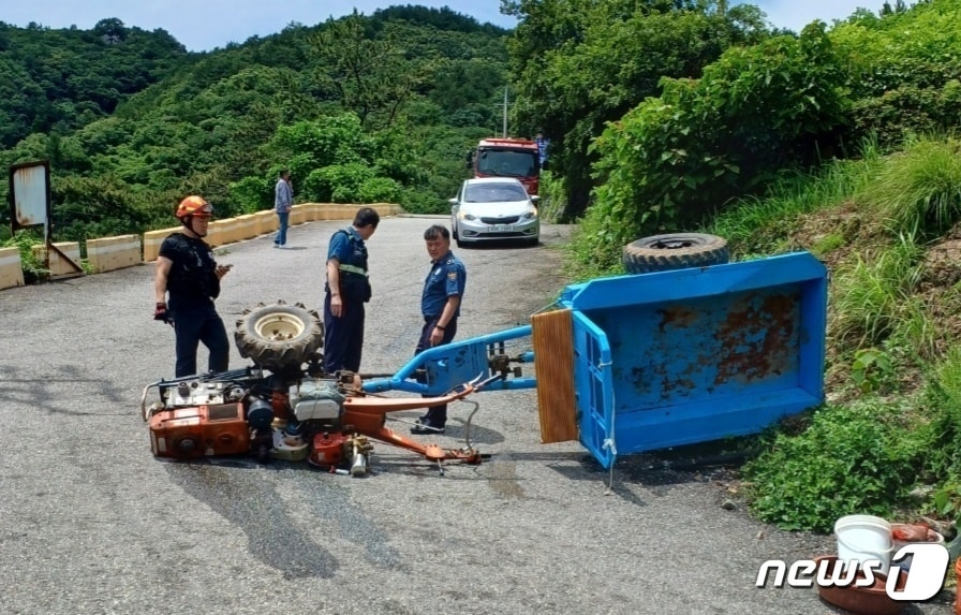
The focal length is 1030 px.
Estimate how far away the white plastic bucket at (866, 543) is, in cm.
510.9
